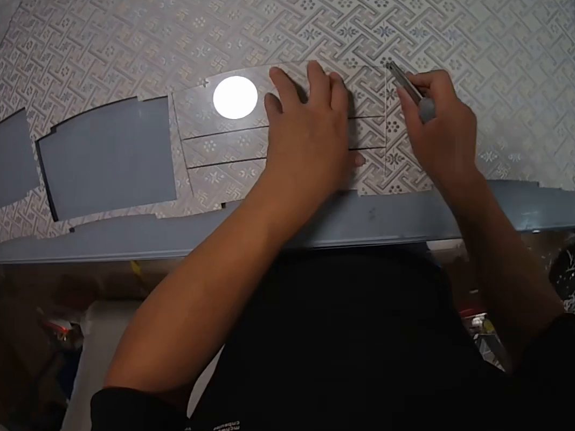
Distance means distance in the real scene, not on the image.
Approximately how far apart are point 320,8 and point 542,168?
0.39 m

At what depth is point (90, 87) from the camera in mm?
400

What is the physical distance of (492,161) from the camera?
399 millimetres

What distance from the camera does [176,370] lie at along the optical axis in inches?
9.80

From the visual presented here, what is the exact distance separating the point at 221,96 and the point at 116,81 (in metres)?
1.24

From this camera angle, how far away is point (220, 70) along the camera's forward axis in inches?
15.32

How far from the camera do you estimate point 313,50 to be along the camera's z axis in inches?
14.79

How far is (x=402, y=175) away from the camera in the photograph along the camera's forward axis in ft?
1.35

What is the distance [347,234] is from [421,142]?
0.17m

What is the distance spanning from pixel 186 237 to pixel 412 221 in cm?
31.9

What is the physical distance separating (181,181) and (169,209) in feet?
0.14

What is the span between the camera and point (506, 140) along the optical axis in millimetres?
387

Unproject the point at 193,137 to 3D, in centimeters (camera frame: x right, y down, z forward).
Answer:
(-12.5, -10.1, 41.5)

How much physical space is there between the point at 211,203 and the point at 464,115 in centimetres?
33.0

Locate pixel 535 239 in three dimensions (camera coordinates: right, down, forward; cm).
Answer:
(126.8, 11.0, 135.3)

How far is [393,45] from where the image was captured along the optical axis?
363 mm

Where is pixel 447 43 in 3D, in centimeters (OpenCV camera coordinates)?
(20.0, -22.9, 35.4)

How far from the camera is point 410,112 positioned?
1.126 feet
